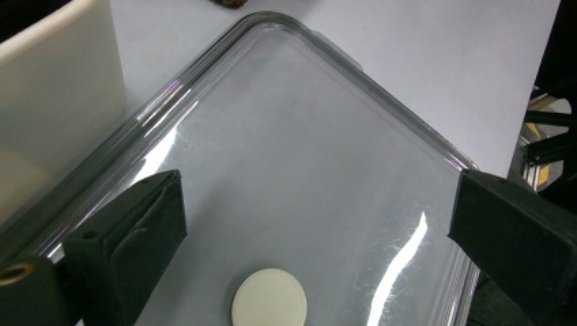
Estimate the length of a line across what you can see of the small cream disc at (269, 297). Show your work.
True span: about 3.3 cm
Opposite edges: (234, 297), (305, 297)
Span in pixels = 305 - 234 = 71 px
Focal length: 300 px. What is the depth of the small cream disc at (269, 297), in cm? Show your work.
Distance = focal length * true span / span in pixels = 300 * 3.3 / 71 = 13.9 cm
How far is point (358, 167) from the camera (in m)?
0.18
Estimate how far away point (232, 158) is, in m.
0.15
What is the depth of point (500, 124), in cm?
23.6
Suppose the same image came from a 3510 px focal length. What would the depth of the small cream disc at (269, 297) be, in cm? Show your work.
Distance = focal length * true span / span in pixels = 3510 * 3.3 / 71 = 163.1 cm
